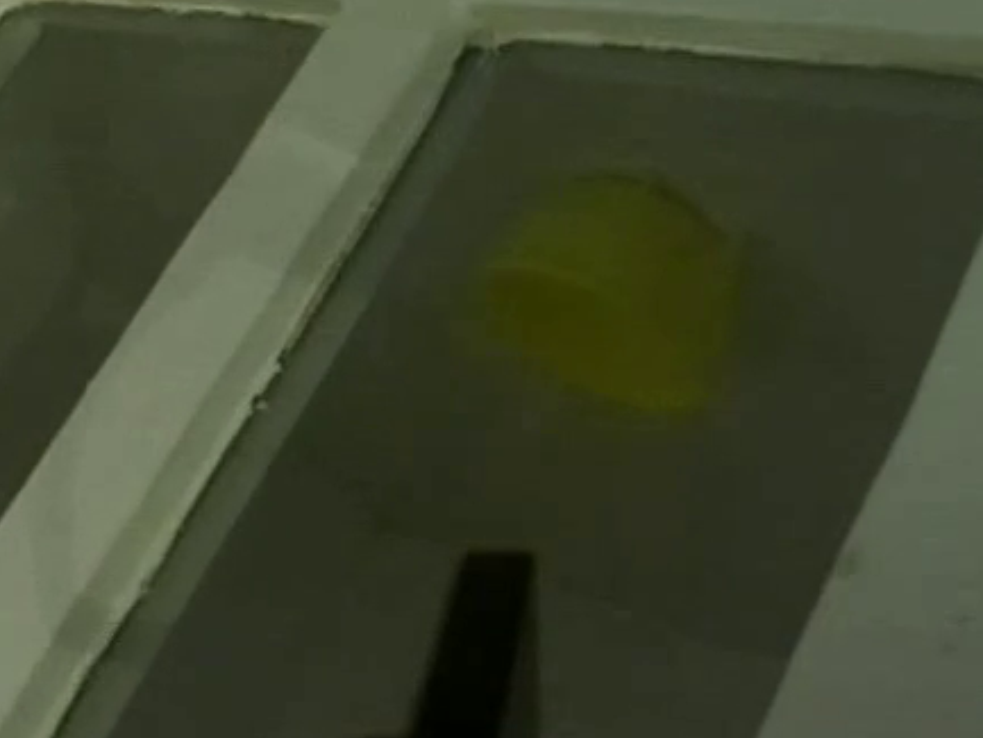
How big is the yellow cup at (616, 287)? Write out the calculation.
Physical size ≈ 3.6 cm
Edge pixels: (568, 396), (663, 182)
Size in the image = sqrt((663 - 568)^2 + (396 - 182)^2) = 234 px
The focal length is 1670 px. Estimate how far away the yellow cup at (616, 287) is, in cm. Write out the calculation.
Depth = focal length * physical size / size in the image = 1670 * 3.6 / 234 = 25.7 cm
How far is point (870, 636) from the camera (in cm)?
17.9
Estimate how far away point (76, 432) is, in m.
0.251
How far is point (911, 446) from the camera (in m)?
0.189
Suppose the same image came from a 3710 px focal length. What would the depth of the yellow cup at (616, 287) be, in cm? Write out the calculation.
Depth = focal length * physical size / size in the image = 3710 * 3.6 / 234 = 57.1 cm
